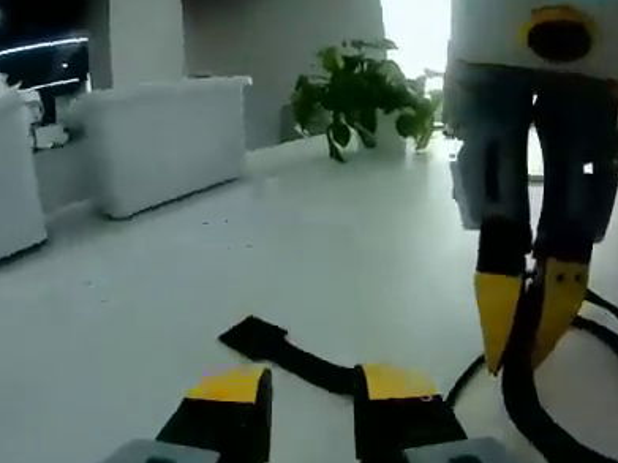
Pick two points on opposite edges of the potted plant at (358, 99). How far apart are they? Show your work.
Physical span: about 32.9 cm
Opposite edges: (293, 110), (420, 89)
Span in pixels = sqrt((420 - 293)^2 + (110 - 89)^2) = 129 px
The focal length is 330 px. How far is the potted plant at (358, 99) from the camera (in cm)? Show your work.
Depth = focal length * physical span / span in pixels = 330 * 32.9 / 129 = 84.2 cm
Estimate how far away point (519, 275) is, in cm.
11.8
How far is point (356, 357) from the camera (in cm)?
20.2
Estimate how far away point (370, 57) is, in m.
0.831
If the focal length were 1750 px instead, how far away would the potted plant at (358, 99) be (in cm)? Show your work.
Depth = focal length * physical span / span in pixels = 1750 * 32.9 / 129 = 446.3 cm
